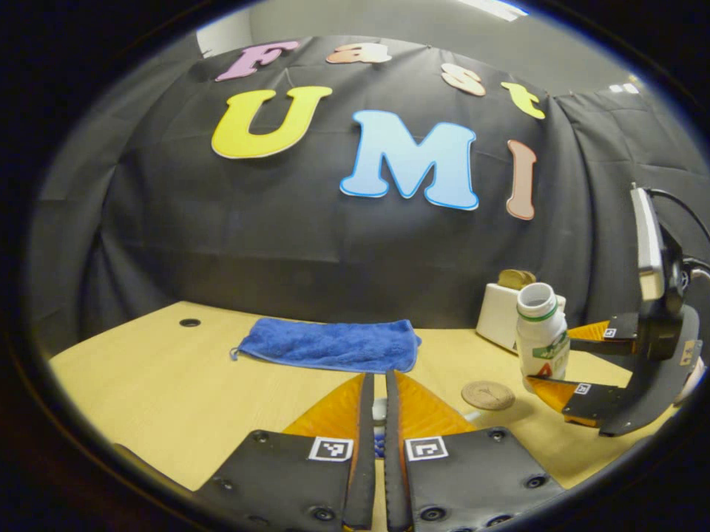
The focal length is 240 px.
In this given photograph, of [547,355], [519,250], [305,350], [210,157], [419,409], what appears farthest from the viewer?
[519,250]

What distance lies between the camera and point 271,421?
0.235m

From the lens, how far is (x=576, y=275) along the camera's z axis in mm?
675

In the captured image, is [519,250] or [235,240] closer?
[235,240]

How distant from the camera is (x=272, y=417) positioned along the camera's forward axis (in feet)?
0.806

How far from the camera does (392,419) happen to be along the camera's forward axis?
0.080 meters

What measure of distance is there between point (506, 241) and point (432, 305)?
0.356 meters

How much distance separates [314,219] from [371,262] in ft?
0.682

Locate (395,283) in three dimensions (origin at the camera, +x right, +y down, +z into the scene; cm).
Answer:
(11.3, 5.6, 66.9)

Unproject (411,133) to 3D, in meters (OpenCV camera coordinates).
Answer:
(0.167, -0.485, 0.638)

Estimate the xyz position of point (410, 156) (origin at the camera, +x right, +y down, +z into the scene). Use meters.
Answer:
(0.156, -0.378, 0.636)

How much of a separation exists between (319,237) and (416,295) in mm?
334

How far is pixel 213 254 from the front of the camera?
2.060 ft

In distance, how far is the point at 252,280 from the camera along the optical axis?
0.649 metres

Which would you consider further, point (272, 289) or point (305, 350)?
point (272, 289)

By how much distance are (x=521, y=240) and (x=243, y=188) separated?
36.32 inches

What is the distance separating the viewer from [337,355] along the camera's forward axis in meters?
0.444

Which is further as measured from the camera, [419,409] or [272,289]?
[272,289]

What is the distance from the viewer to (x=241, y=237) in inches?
24.71

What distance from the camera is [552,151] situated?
2.162 feet

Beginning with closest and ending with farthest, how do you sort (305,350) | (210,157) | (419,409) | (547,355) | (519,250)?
(419,409), (547,355), (305,350), (210,157), (519,250)

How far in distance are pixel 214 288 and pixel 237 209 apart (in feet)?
0.914

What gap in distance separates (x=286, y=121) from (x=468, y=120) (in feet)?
2.052
